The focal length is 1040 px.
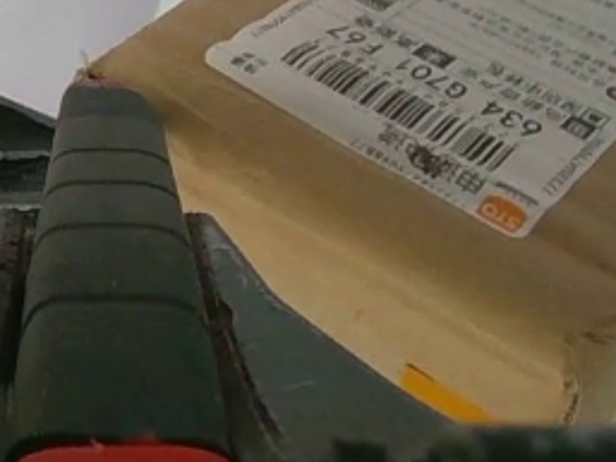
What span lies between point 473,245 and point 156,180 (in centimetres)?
7.6

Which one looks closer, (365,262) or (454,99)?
(365,262)

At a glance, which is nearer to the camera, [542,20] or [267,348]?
[267,348]

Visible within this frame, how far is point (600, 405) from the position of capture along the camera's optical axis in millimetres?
193

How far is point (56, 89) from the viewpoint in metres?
0.809

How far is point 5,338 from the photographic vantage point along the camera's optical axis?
10.2 centimetres

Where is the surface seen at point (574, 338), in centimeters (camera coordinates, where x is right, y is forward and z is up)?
(4.2, 18.3, -1.7)

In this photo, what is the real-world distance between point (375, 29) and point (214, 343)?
151mm

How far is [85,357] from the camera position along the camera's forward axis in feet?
0.310

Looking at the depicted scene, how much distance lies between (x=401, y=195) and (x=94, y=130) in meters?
0.070

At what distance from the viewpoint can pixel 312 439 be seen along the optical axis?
78mm

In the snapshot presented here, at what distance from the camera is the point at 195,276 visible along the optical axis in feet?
0.376

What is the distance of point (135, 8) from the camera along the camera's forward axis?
2.754ft

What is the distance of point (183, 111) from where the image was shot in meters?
0.214

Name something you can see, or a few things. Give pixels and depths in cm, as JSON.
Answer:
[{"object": "red-and-black utility knife", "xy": [109, 175], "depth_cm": 13.4}, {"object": "white label", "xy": [487, 44], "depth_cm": 23.7}]

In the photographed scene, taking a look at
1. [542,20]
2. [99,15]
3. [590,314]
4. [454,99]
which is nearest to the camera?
[590,314]

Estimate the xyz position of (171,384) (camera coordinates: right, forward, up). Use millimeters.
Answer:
(-12, 93, -13)

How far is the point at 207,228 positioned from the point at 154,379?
47 mm
